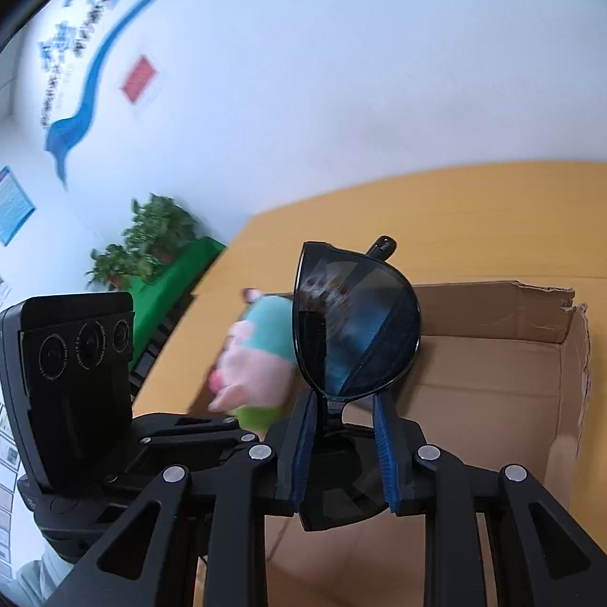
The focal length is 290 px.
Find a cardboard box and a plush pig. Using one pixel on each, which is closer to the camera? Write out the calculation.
Cardboard box: pixel (497, 385), depth ≈ 27.0 cm
Plush pig: pixel (250, 379), depth ≈ 33.4 cm
Depths: 27.0 < 33.4
Answer: cardboard box
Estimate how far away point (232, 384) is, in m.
0.33
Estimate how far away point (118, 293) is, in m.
0.12
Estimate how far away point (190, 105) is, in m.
0.63
